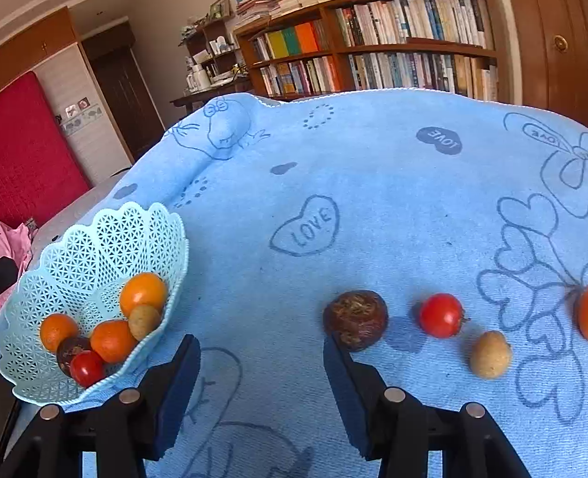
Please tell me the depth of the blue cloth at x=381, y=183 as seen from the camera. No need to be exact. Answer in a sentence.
The distance from the camera to the blue cloth at x=381, y=183 comes out to 28 cm.
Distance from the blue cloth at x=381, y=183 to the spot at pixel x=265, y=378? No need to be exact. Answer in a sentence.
Measured point to point, the spot at pixel x=265, y=378 and the blue cloth at x=381, y=183 are 21 cm apart.
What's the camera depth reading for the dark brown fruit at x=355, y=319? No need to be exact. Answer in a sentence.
The distance between the lens and the dark brown fruit at x=355, y=319 is 16 cm.
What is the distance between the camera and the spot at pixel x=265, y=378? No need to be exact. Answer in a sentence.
Looking through the camera, the spot at pixel x=265, y=378 is about 16 cm away.
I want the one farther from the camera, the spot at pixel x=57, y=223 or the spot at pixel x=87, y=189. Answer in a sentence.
Of the spot at pixel x=57, y=223 and the spot at pixel x=87, y=189, the one farther from the camera is the spot at pixel x=87, y=189.
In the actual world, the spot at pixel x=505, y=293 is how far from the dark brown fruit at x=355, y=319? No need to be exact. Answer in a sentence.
The Euclidean distance from the spot at pixel x=505, y=293 to the dark brown fruit at x=355, y=319 measures 12 cm.
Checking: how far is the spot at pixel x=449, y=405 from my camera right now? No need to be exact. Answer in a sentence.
From the lens, the spot at pixel x=449, y=405 is about 12 cm away.
